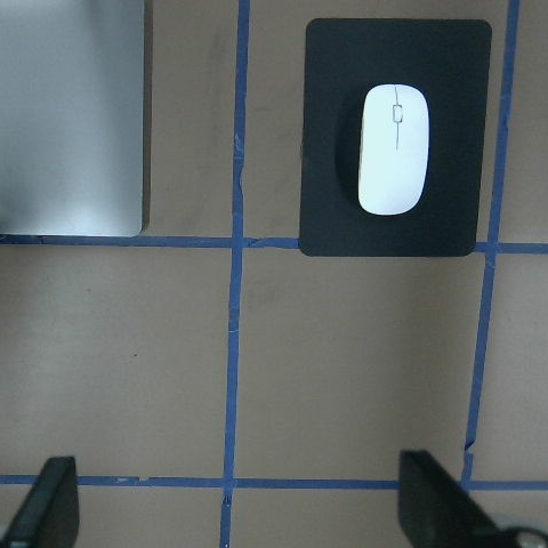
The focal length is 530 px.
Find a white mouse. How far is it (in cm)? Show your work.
Position in the image: (394, 137)
Edge pixels: (390, 215), (398, 84)
Size in the image = √((398 - 390)² + (215 - 84)²) = 131 px
Actual size ≈ 11.3 cm
Depth = focal length · actual size / size in the image = 530 · 11.3 / 131 = 45.7 cm
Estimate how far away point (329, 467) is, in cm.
52.9
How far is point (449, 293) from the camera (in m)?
0.503
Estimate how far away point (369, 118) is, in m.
0.456
